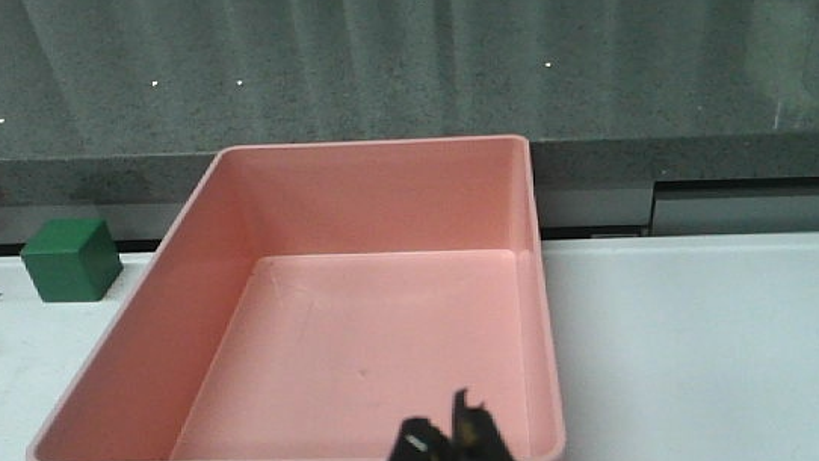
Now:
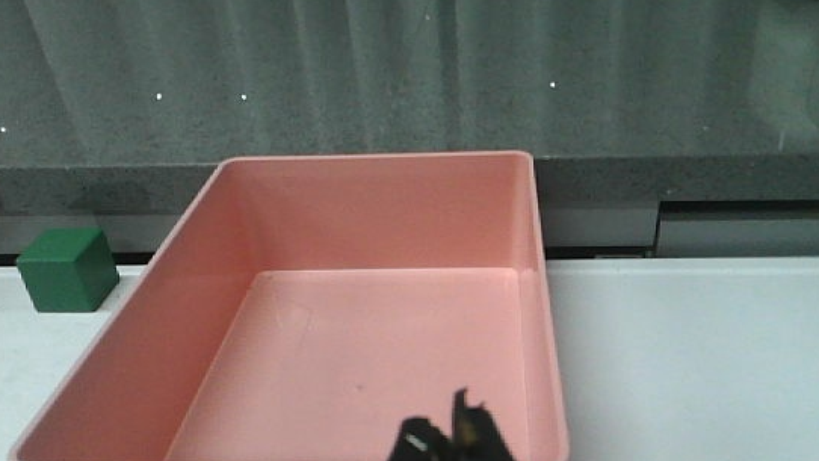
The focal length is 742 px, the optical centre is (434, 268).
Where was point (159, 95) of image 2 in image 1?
[155, 82]
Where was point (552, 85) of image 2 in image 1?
[547, 65]
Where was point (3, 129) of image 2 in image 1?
[1, 120]
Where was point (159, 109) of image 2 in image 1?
[155, 96]
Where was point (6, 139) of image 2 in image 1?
[5, 130]
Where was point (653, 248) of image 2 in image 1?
[649, 227]
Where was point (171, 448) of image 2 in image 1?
[181, 436]
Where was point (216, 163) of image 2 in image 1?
[215, 152]
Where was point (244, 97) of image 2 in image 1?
[239, 82]
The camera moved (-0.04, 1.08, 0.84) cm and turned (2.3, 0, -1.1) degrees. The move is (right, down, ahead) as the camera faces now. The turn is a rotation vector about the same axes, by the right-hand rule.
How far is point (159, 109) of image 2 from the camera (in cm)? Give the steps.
In image 1: (155, 96)
Lens distortion: small
Without the rotation = (155, 96) rotated by (-2.3, 0, 1.1) degrees = (160, 122)
Parallax in y = 122 - 109 = 13 px
Pixels from centre = 122 - 268 = -146 px
Depth = (focal length * move down - pixels from centre * move ahead) / parallax = (742 * 1.08 - (-146) * 0.84) / 13 = (801.36 - (-122.64)) / 13 = 924 / 13 = 71.1 cm
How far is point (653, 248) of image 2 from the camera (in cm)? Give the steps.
In image 1: (649, 227)
Lens distortion: small
Without the rotation = (649, 227) rotated by (-2.3, 0, 1.1) degrees = (649, 261)
Parallax in y = 261 - 248 = 13 px
Pixels from centre = 261 - 268 = -7 px
Depth = (focal length * move down - pixels from centre * move ahead) / parallax = (742 * 1.08 - (-7) * 0.84) / 13 = (801.36 - (-5.88)) / 13 = 807.24 / 13 = 62.1 cm
